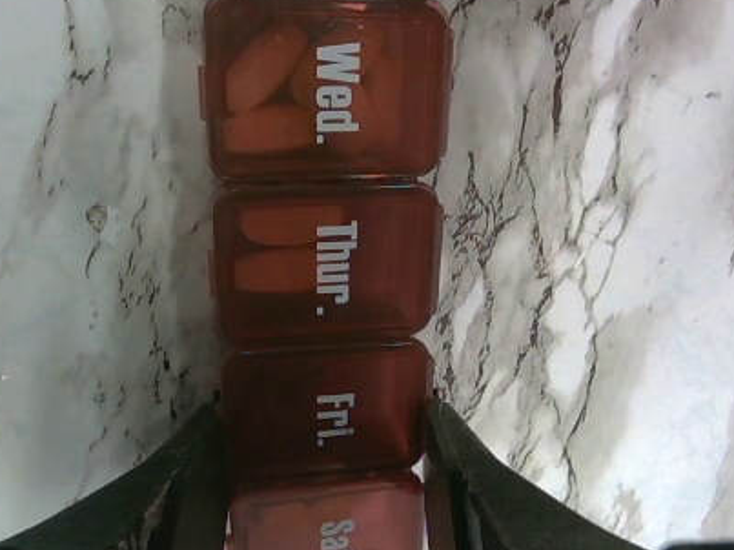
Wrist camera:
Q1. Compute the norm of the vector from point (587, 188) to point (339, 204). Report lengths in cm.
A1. 8 cm

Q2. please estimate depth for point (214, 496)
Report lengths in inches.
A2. 5 in

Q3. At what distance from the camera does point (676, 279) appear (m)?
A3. 0.19 m

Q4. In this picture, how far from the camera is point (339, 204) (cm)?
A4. 12 cm

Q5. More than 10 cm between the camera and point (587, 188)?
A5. Yes

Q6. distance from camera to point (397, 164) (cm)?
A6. 12 cm

